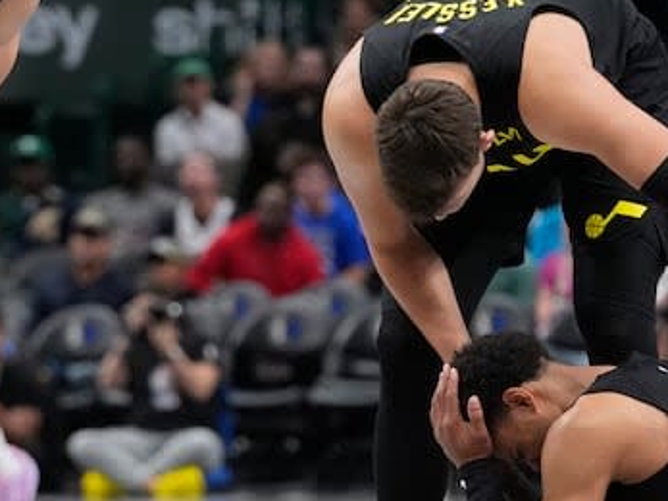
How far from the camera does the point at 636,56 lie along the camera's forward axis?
9053 millimetres

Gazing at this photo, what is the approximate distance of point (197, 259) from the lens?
2344 centimetres

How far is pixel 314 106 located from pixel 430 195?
16451mm

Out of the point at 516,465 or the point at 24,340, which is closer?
the point at 516,465

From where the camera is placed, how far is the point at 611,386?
7971 millimetres

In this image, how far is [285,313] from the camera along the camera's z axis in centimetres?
2161

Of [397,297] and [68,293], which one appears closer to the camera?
[397,297]

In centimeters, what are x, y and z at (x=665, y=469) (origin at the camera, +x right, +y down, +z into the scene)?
(60, 39, 794)

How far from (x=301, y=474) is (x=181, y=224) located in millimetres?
2387

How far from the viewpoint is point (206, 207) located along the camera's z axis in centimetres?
2369

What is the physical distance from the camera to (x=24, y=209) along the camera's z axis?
24.5 metres

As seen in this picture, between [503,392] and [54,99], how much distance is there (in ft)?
57.4

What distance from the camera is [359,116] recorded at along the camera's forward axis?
863 cm

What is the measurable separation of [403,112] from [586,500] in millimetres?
776

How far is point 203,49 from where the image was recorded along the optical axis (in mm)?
25987

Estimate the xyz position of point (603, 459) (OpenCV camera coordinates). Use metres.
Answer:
(0.48, 0.37, 7.78)

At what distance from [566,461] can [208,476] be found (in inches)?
526

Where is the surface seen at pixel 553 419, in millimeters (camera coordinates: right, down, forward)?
(400, 307, 8022)

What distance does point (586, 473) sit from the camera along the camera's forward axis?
25.5 ft

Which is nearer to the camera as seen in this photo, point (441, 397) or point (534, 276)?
point (441, 397)

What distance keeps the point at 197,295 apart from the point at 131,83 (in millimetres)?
3169
